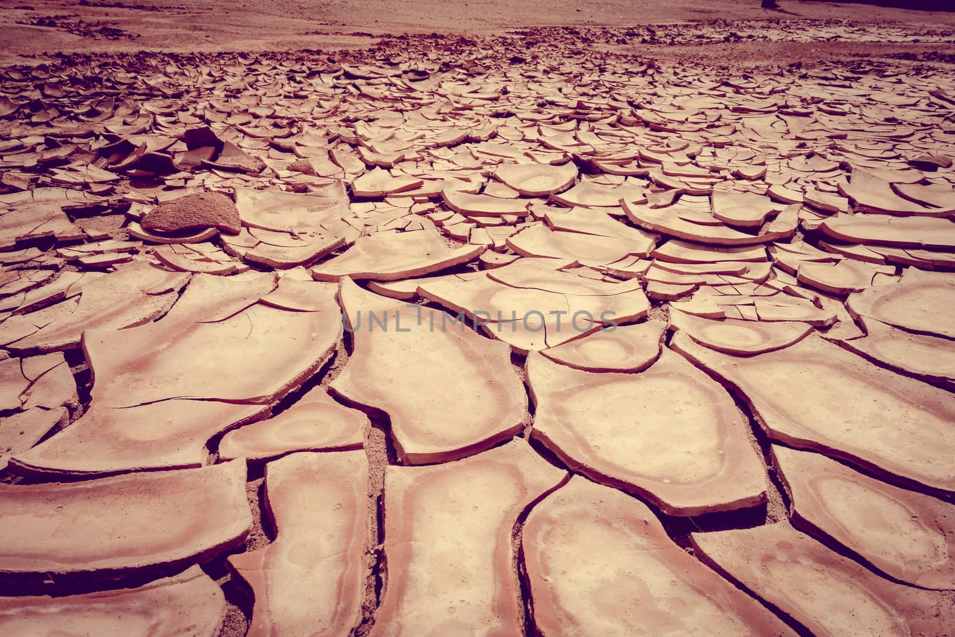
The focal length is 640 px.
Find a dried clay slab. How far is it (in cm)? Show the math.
Location: (649, 433)
Edge pixels: (529, 385), (764, 479)
Size in the image = sqrt((764 - 529)^2 + (479 - 385)^2) = 253 px
Physical size ≈ 24.0 cm
Depth = focal length * physical size / size in the image = 640 * 24.0 / 253 = 60.7 cm
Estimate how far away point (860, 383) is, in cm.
68.2
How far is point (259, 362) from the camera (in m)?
0.677
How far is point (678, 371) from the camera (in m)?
0.691
